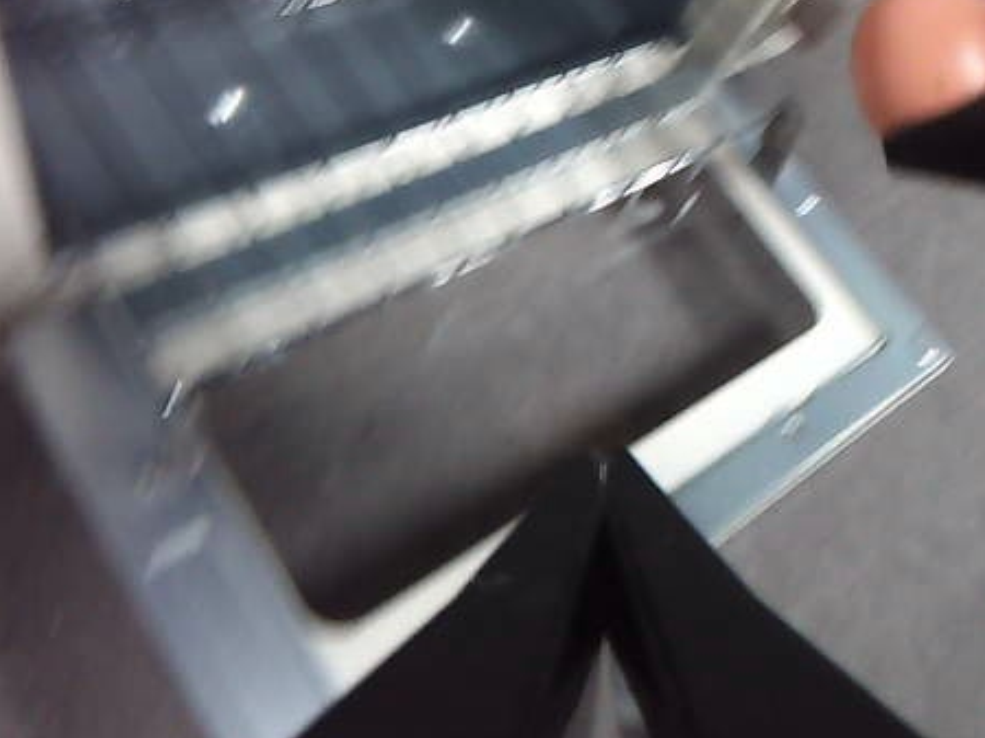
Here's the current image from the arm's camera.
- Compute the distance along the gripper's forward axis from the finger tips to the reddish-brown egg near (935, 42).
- 0.127 metres from the fingertips.
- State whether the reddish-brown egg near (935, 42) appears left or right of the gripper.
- Going by the photo, right.
